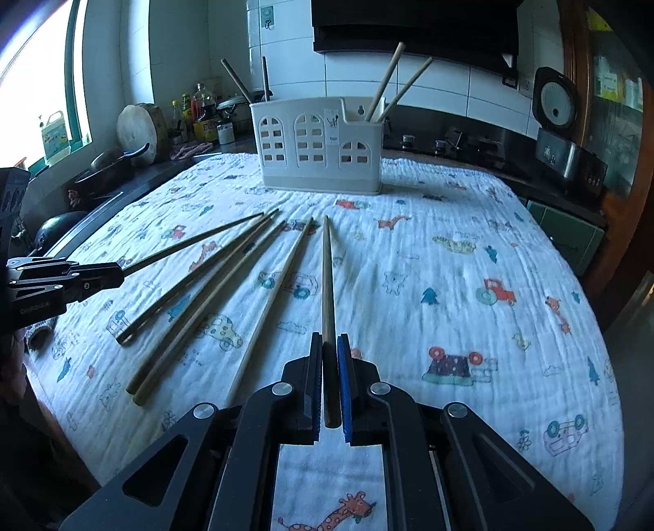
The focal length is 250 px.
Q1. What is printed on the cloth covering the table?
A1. Cartoon vehicles, animals and trees

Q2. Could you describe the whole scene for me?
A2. A kitchen is seen past a pair of black gripper jaws reaching over a table covered with a white printed cloth. Several thin sticks lie on the cloth, and more stand in a white plastic holder with cut-out openings. Behind it are a counter with cooking items, a tiled wall and a window on the left.

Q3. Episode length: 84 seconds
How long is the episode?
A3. 84 seconds

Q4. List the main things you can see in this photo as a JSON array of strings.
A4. ["chopsticks", "white utensil holder", "patterned cloth", "black gripper", "range hood", "stove", "rice cooker", "wok", "window", "tiled wall", "glass-fronted cabinet", "bottles and jars"]

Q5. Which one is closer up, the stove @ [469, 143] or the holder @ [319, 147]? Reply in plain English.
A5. The holder is closer to the camera.

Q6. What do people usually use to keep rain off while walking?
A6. An umbrella

